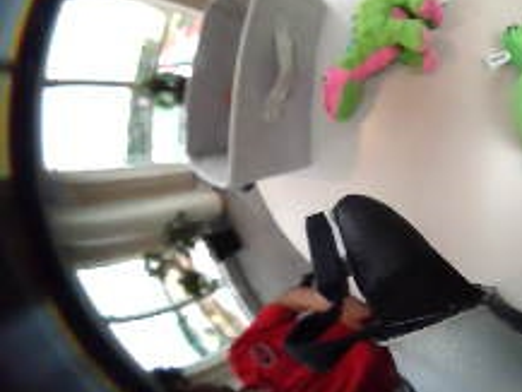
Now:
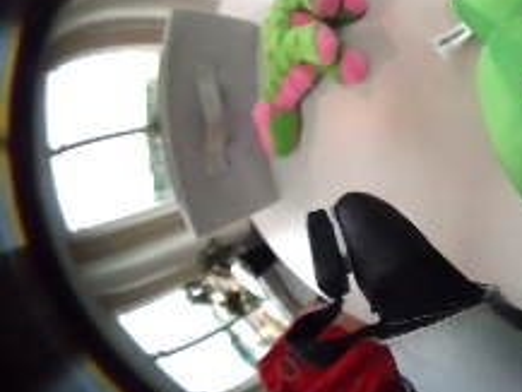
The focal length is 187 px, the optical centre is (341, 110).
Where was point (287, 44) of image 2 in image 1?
[391, 28]
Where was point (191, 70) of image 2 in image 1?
[272, 21]
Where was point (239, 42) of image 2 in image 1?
[311, 13]
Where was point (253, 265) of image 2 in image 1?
[217, 248]
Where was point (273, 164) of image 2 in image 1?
[313, 131]
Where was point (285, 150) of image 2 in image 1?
[346, 114]
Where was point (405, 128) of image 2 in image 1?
[456, 110]
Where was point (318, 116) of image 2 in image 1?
[382, 92]
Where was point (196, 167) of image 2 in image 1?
[253, 112]
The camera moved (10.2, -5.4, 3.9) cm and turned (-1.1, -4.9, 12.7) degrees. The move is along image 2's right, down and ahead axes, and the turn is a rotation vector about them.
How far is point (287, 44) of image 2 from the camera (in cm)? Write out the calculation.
Same point in image 1: (391, 28)
Lens distortion: too large to triangulate
Estimated depth ≈ 16.1 cm
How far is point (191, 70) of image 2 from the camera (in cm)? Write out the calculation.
Same point in image 1: (272, 21)
Lens distortion: too large to triangulate
Estimated depth ≈ 20.5 cm
